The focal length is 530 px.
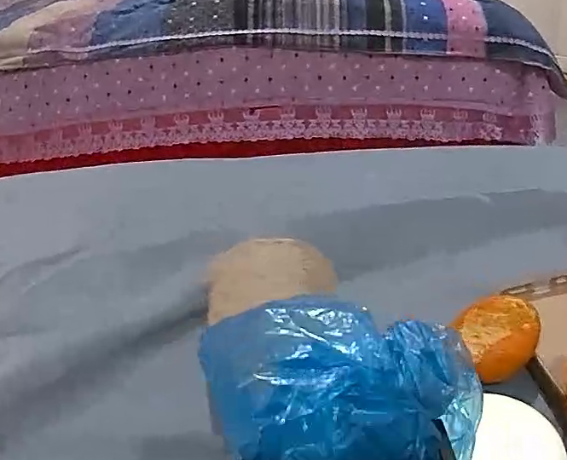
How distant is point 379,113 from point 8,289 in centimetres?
94.1

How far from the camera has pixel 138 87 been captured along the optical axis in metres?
1.068

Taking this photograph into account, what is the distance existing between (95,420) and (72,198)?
0.603ft

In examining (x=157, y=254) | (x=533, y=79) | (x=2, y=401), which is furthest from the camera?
(x=533, y=79)

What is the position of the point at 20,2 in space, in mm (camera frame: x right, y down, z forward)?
(-1104, -976, 1851)

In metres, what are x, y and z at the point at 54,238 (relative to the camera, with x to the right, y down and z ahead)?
(-0.140, 0.001, 0.301)

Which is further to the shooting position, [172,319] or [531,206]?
[531,206]

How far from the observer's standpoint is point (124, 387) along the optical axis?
0.210 m

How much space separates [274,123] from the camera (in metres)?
1.107

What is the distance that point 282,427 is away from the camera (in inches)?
3.72

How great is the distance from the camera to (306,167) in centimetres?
36.3

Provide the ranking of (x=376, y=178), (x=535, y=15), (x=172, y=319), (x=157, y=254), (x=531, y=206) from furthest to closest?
(x=535, y=15)
(x=376, y=178)
(x=531, y=206)
(x=157, y=254)
(x=172, y=319)

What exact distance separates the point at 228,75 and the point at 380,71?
0.309 metres

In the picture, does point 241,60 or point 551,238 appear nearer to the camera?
point 551,238

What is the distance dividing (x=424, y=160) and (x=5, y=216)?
0.294 metres

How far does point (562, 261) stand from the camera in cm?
27.1

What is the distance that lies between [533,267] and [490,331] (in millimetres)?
88

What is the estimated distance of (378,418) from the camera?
0.310 ft

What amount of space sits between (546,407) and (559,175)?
0.215 metres

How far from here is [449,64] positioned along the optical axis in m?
1.025

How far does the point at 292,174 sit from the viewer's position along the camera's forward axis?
0.352 m

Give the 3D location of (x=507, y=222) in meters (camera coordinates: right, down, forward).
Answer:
(0.133, -0.007, 0.296)

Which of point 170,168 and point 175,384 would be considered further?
point 170,168
